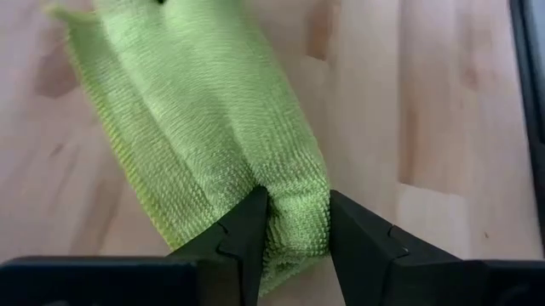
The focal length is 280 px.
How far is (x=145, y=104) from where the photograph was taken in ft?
0.33

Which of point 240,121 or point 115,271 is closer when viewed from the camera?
point 115,271

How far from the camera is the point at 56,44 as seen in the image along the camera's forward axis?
95 mm

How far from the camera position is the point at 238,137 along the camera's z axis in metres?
0.10

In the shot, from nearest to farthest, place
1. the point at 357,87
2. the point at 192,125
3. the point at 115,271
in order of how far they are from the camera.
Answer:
the point at 115,271
the point at 192,125
the point at 357,87

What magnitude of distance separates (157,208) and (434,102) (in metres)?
0.13

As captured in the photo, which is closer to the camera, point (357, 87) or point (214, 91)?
point (214, 91)

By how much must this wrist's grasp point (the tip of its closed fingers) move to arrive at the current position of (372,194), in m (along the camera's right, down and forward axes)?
(0.031, -0.003, 0.006)

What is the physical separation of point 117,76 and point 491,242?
0.18 meters

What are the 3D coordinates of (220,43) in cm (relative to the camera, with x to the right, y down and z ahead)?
(-2.0, -4.2, 10.4)

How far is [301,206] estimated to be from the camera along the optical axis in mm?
95

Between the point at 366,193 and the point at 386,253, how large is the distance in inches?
2.21

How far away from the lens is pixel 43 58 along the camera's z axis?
0.303 feet

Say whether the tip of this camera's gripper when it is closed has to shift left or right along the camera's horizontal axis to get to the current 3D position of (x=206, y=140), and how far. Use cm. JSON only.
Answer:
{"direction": "left", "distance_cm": 3.5}

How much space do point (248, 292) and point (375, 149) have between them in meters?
0.08

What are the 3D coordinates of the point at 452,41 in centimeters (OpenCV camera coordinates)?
(9.7, -6.2, 14.9)

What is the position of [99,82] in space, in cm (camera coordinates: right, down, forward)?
(-6.3, -2.6, 9.7)

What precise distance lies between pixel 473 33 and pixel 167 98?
16.9 cm

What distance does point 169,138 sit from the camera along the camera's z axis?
99mm

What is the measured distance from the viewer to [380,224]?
7.5 centimetres

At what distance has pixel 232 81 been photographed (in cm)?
10.2

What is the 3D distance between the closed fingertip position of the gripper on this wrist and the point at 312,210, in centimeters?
1.5

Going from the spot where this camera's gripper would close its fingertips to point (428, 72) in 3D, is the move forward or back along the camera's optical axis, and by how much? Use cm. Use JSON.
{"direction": "forward", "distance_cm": 2.9}

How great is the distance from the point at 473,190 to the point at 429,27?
8.8 centimetres

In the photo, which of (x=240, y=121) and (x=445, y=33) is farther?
(x=445, y=33)

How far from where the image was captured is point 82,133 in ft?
0.30

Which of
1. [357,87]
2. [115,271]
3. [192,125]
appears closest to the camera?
[115,271]
